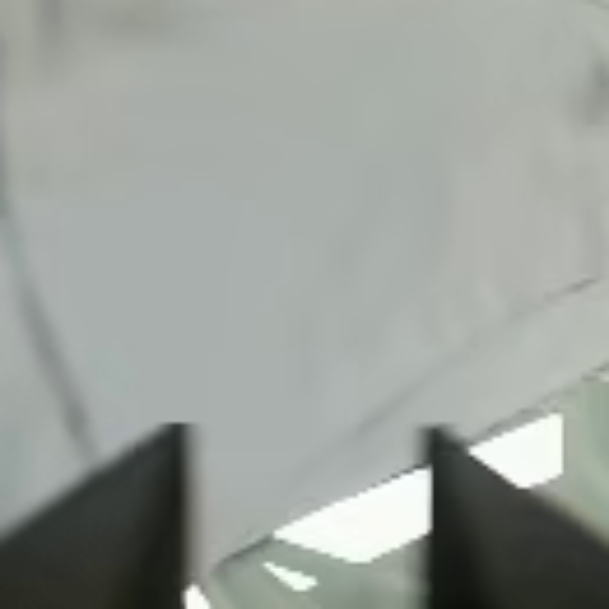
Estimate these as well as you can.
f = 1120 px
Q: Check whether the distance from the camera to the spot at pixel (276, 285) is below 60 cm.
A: Yes.
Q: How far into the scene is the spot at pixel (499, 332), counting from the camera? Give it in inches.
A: 13.9 in.
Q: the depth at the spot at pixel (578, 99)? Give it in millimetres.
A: 350 mm.
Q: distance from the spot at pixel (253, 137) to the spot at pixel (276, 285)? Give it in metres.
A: 0.041 m.
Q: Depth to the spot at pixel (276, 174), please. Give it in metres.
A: 0.292 m.
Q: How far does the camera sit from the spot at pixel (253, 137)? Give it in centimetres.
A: 28.5 cm.
